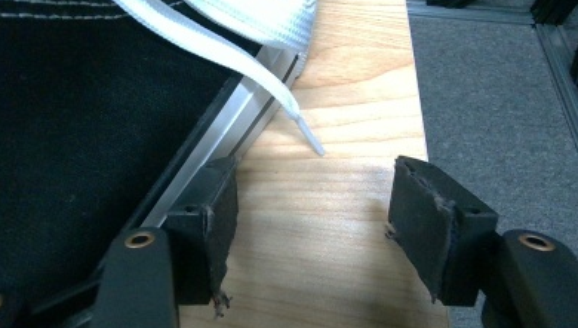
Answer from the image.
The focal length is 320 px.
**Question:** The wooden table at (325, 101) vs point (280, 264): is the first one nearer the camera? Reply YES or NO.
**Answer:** NO

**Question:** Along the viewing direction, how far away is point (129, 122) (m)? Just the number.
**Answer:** 0.074

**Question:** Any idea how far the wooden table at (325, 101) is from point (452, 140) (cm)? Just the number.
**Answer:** 84.3

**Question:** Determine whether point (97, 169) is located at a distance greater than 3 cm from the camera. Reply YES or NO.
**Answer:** YES

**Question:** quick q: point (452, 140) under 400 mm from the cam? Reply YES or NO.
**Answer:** NO

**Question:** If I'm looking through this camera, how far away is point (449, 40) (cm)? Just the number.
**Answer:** 106.7

